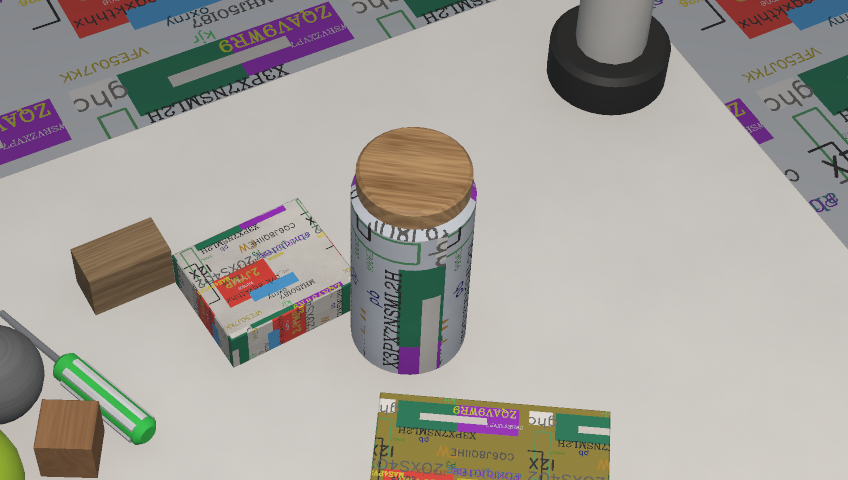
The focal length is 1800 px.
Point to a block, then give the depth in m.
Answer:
[123,265], 1.068 m

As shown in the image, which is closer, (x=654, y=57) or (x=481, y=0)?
(x=654, y=57)

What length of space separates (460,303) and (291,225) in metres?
0.129

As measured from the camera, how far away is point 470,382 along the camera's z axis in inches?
41.83

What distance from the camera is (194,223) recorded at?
1131mm

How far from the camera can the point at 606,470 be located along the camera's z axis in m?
0.945

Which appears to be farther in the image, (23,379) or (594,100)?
(594,100)

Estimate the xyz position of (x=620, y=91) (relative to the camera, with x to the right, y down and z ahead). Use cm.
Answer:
(12.8, -9.7, 117.6)

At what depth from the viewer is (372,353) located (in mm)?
1053

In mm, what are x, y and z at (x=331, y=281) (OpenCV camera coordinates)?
(-55, 25, 1070)

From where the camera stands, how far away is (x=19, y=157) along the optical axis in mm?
2186

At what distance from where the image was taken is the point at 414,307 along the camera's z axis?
39.58 inches

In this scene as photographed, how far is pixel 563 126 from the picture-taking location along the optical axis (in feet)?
3.909

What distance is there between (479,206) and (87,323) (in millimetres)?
256

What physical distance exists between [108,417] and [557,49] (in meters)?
0.387

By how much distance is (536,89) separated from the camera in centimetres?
121.2

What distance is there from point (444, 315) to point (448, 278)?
3.4 cm

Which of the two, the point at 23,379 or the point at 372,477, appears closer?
the point at 372,477
